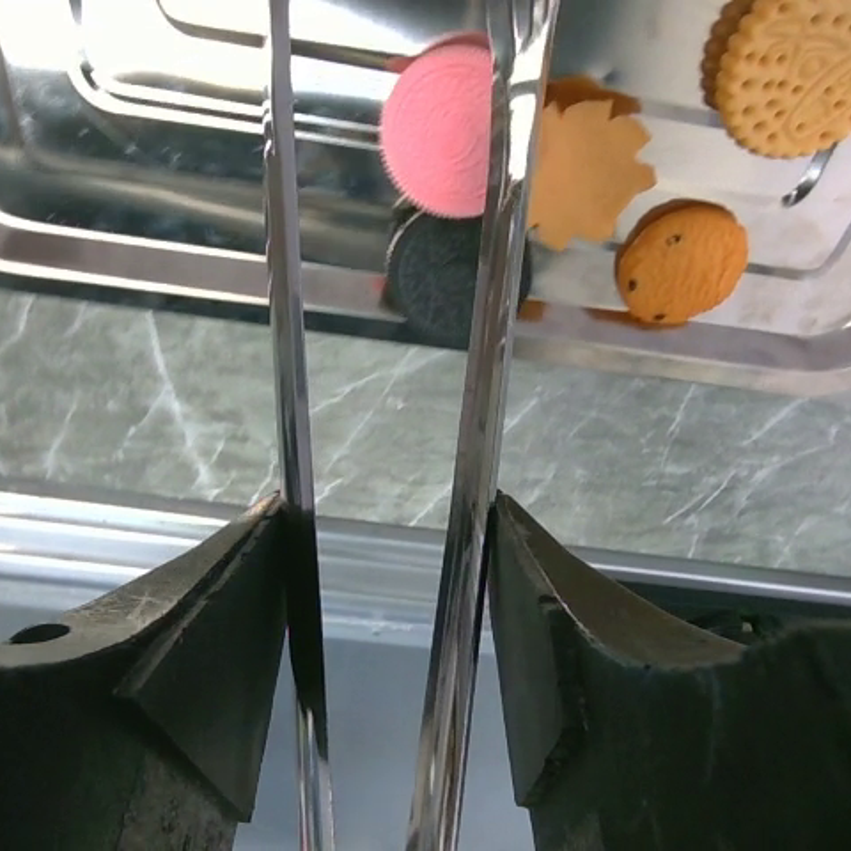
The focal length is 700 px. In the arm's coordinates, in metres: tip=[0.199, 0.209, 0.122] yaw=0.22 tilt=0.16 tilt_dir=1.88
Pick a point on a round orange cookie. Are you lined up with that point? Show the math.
Round orange cookie: at (681, 261)
Where the gripper would land: (404, 283)
Gap right in the image ≈ 0.090 m
Gap up in the image ≈ 0.002 m
Image right, in the arm's axes = (cos(yaw), sin(yaw)) = (cos(0.22), sin(0.22)) = (0.976, 0.218)
Image up, in the arm's axes = (-sin(yaw), cos(yaw)) = (-0.218, 0.976)
Move = gap right × image right + gap up × image up = 0.090 × (0.976, 0.218) + 0.002 × (-0.218, 0.976) = (0.087, 0.022) m
New position = tip + move = (0.199, 0.209) + (0.087, 0.022) = (0.286, 0.231) m
Length of the move = √(0.087² + 0.022²) = 0.090 m
Lined up (within 0.02 m)? 0.090 ≥ 0.02, so no
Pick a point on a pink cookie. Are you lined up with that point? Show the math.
Pink cookie: at (438, 107)
Where the gripper would land: (404, 283)
Gap right in the image ≈ 0.010 m
Gap up in the image ≈ 0.051 m
Image right, in the arm's axes = (cos(yaw), sin(yaw)) = (cos(0.22), sin(0.22)) = (0.976, 0.218)
Image up, in the arm's axes = (-sin(yaw), cos(yaw)) = (-0.218, 0.976)
Move = gap right × image right + gap up × image up = 0.010 × (0.976, 0.218) + 0.051 × (-0.218, 0.976) = (-0.001, 0.052) m
New position = tip + move = (0.199, 0.209) + (-0.001, 0.052) = (0.198, 0.261) m
Length of the move = √((-0.001)² + 0.052²) = 0.052 m
Lined up (within 0.02 m)? 0.052 ≥ 0.02, so no
